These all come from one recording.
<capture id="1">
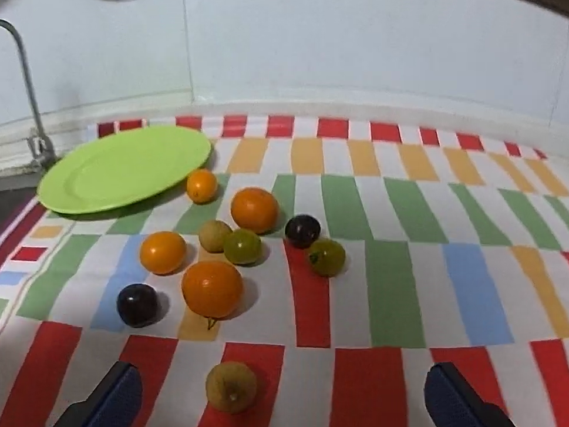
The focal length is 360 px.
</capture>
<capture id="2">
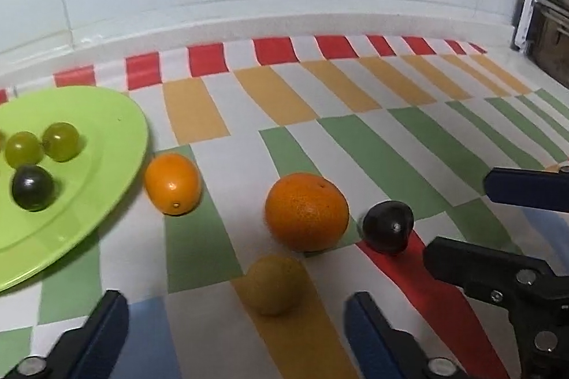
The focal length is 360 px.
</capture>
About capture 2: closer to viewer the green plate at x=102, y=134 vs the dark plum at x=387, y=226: The dark plum
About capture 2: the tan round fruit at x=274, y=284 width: 0.031 m
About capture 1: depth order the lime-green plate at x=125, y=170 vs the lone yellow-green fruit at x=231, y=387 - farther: The lime-green plate
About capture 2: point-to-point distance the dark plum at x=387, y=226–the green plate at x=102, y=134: 0.197 m
